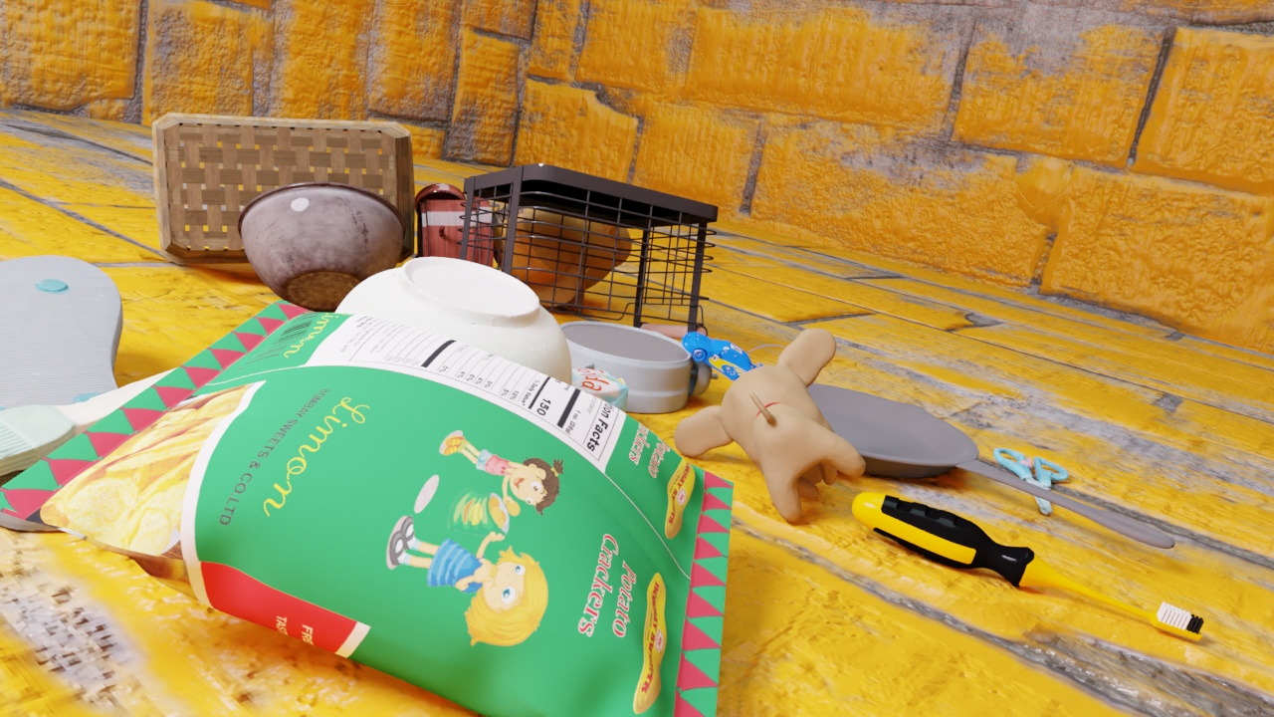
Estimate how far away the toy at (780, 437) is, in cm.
59.6
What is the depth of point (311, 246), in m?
0.790
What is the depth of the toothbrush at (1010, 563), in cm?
53.0
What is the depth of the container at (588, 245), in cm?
88.0
